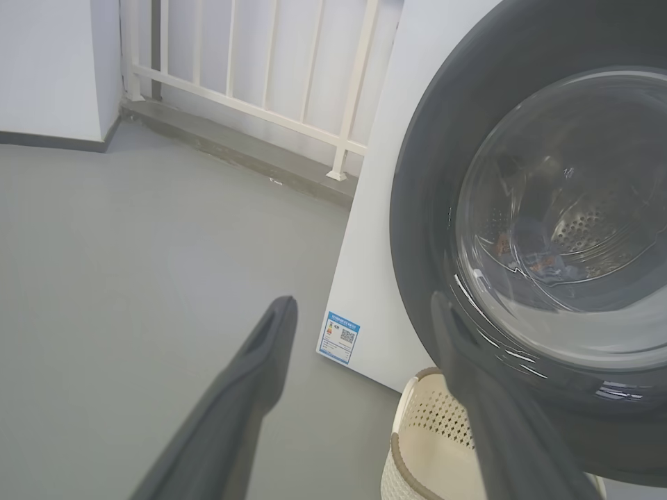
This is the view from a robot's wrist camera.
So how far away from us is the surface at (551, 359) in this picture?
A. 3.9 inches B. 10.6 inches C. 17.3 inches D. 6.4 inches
C
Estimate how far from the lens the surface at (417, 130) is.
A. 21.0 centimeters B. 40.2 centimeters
B
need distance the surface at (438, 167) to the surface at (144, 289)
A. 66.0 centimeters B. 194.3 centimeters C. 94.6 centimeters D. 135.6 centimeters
A
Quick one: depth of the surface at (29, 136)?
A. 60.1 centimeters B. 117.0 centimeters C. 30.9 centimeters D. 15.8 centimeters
B
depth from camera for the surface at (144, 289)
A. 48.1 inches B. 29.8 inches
B
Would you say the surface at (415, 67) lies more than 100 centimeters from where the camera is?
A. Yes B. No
B
